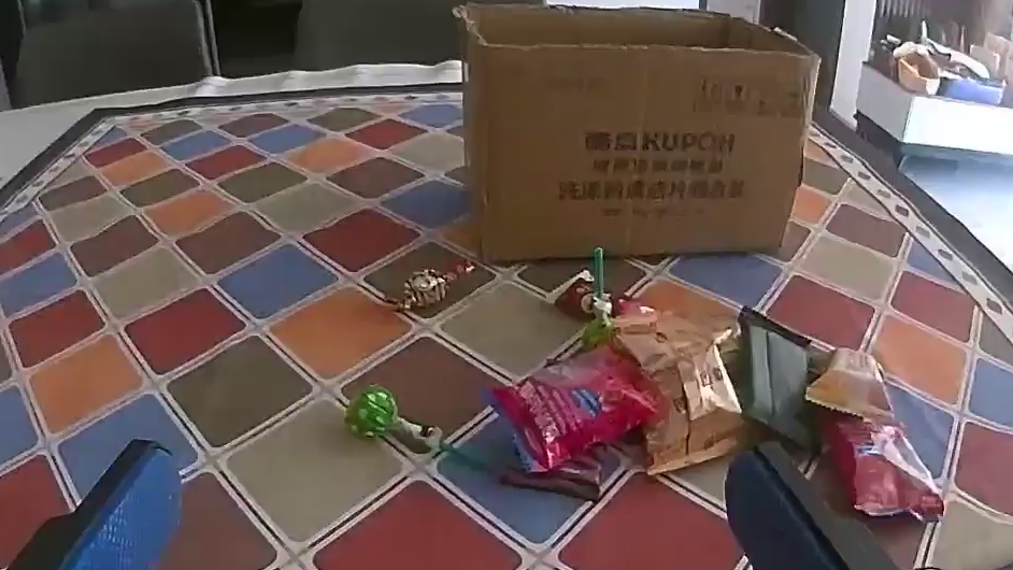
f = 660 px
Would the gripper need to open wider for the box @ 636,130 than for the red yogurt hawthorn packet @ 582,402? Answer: Yes.
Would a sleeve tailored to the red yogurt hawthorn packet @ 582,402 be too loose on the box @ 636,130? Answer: No.
